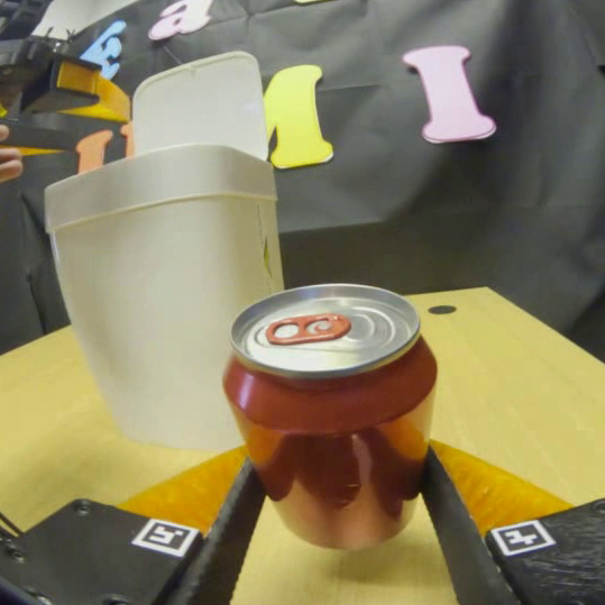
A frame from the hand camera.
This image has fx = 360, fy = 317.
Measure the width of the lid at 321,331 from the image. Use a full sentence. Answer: For the lid at 321,331, the width is 2.0 inches.
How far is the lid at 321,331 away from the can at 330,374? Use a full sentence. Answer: The segment joining the lid at 321,331 and the can at 330,374 has a length of 0.7 inches.
